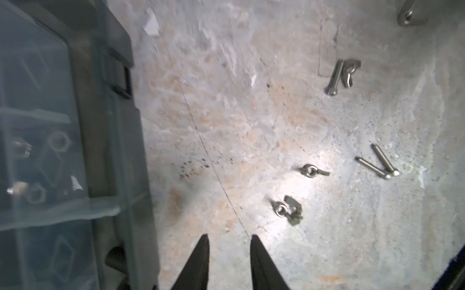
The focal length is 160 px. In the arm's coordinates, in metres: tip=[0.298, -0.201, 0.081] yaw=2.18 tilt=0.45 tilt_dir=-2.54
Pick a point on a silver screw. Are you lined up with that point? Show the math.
Silver screw: at (385, 174)
Where the gripper would land: (230, 195)
Offset right in the picture ≈ 0.166 m
Offset up in the picture ≈ 0.021 m
Picture right, in the arm's axes = (cos(yaw), sin(yaw)) = (cos(2.18), sin(2.18)) = (-0.572, 0.820)
Picture up, in the arm's axes = (-sin(yaw), cos(yaw)) = (-0.820, -0.572)
Move = offset right × picture right + offset up × picture up = 0.166 × (-0.572, 0.820) + 0.021 × (-0.820, -0.572) = (-0.112, 0.124) m
New position = tip + move = (0.298, -0.201) + (-0.112, 0.124) = (0.186, -0.077) m
Length of the move = √((-0.112)² + 0.124²) = 0.167 m
Lined up (within 0.02 m)? 0.167 ≥ 0.02, so no
